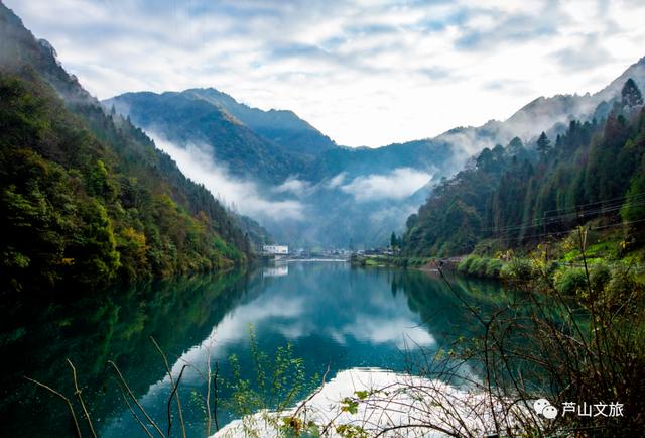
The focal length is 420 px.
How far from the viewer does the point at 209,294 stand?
38.1 m

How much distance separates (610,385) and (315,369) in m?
12.7

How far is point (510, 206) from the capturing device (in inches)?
2667

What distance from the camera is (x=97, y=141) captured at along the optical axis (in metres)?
53.0

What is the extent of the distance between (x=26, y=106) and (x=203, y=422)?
38803 millimetres

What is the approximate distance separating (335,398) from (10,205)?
929 inches

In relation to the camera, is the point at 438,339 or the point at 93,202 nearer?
the point at 438,339

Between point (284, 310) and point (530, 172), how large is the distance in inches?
2260

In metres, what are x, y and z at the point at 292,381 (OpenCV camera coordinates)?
(-0.93, 5.11, 13.23)

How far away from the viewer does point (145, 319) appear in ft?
77.2

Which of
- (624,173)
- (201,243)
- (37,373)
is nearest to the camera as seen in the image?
(37,373)

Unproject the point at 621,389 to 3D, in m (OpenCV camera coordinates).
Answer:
(2.07, 1.17, 2.91)

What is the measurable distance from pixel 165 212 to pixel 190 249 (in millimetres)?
7922

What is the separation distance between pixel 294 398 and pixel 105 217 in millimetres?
28015

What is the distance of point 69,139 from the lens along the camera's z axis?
4166 centimetres

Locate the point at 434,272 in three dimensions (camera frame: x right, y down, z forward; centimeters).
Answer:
(1758, 843, 6588)

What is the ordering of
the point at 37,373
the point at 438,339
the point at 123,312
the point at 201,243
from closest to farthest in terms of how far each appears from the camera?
1. the point at 37,373
2. the point at 438,339
3. the point at 123,312
4. the point at 201,243

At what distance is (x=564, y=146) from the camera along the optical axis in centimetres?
7100

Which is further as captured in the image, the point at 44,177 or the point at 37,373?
the point at 44,177

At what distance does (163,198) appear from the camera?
203 feet

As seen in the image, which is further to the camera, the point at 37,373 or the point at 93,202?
the point at 93,202

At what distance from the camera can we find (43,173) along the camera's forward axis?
28.5 meters

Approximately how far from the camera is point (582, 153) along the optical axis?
59.4 m
